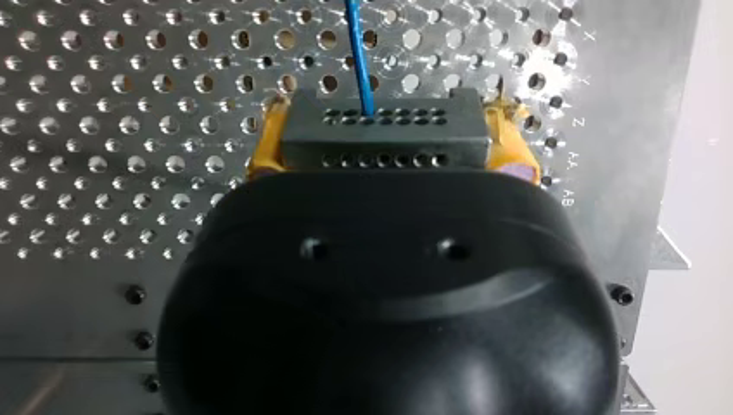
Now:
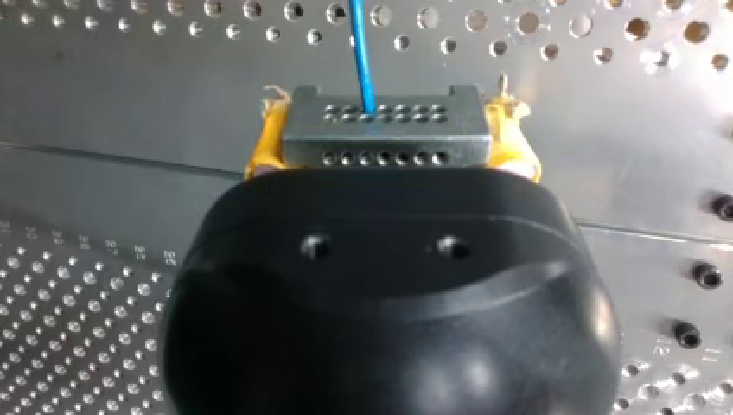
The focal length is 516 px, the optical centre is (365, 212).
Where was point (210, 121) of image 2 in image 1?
out of view
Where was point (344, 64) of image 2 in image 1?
out of view
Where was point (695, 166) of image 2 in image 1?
[114, 315]
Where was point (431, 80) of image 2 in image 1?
out of view
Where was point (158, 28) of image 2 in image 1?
out of view
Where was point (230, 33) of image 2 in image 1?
out of view
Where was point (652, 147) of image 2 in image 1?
[82, 306]
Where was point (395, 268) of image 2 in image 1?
on the gripper
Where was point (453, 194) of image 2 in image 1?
on the gripper
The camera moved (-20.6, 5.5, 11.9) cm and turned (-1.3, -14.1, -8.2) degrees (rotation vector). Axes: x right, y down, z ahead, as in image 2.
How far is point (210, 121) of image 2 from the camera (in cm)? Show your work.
Same point in image 1: out of view, so can't triangulate
Depth: about 26.2 cm
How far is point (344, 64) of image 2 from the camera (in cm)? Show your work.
Same point in image 1: out of view, so can't triangulate
Depth: about 23.3 cm
